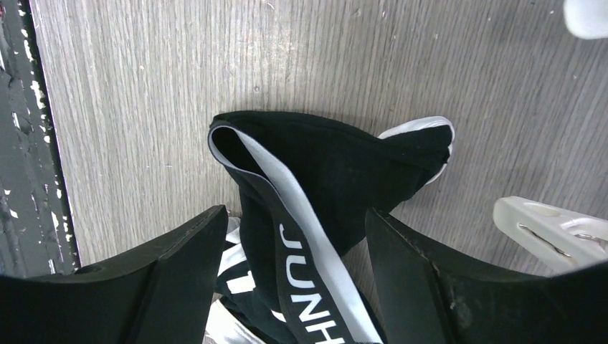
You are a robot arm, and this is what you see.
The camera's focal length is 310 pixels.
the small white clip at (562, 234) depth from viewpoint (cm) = 10.5
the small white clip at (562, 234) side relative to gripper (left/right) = right
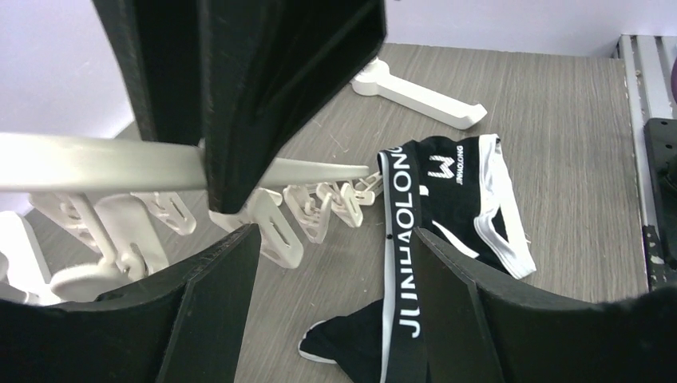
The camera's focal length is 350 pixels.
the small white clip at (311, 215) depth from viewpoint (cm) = 26.0
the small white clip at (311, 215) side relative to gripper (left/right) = left
